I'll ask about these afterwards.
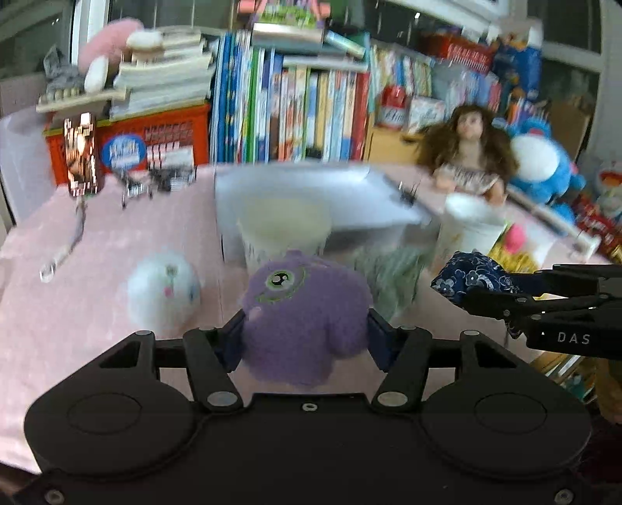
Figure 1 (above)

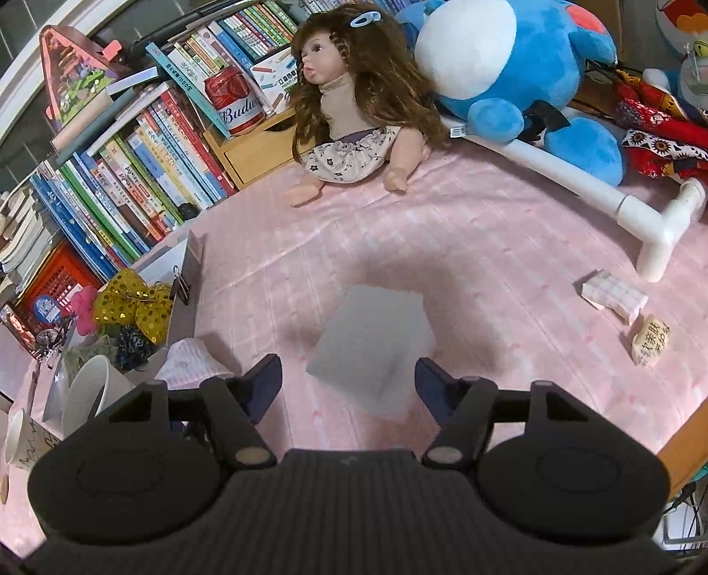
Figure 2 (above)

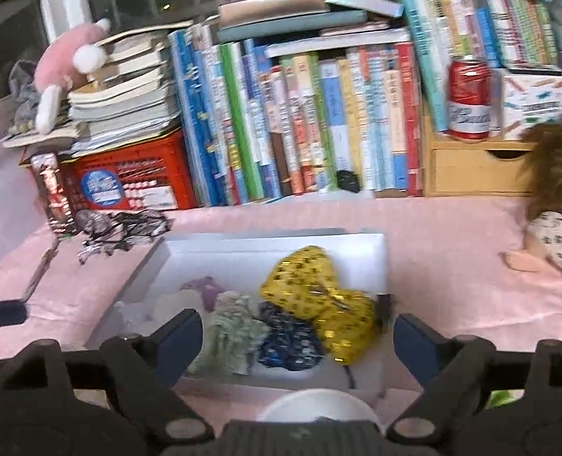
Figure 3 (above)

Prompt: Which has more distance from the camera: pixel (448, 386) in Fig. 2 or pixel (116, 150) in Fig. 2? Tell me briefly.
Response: It's pixel (116, 150) in Fig. 2.

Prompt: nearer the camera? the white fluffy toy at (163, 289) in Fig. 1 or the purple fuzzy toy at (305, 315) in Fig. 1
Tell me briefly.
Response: Pretty sure it's the purple fuzzy toy.

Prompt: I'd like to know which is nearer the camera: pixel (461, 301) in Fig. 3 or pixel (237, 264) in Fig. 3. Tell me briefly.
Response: Pixel (461, 301) in Fig. 3, I think.

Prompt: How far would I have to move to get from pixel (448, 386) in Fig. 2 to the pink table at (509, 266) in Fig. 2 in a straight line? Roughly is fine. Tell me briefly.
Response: They're about 16 cm apart.

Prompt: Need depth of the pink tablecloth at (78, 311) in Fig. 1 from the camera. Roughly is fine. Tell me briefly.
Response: 22 cm from the camera.

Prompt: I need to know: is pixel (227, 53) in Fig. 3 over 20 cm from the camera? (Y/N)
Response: Y

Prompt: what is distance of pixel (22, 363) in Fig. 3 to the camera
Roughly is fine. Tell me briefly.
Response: Close to 7 cm.

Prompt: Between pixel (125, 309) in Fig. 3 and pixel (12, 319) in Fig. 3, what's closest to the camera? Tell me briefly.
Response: Should be pixel (12, 319) in Fig. 3.

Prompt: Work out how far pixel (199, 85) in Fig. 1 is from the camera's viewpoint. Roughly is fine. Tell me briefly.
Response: I'd say 46 cm.

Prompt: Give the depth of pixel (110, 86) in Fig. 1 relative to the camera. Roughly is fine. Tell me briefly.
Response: Roughly 39 cm from the viewpoint.

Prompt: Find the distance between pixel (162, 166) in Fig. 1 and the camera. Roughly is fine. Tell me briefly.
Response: I'd say 53 cm.

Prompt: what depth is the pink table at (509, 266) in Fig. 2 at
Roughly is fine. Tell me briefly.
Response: I'd say 22 cm.

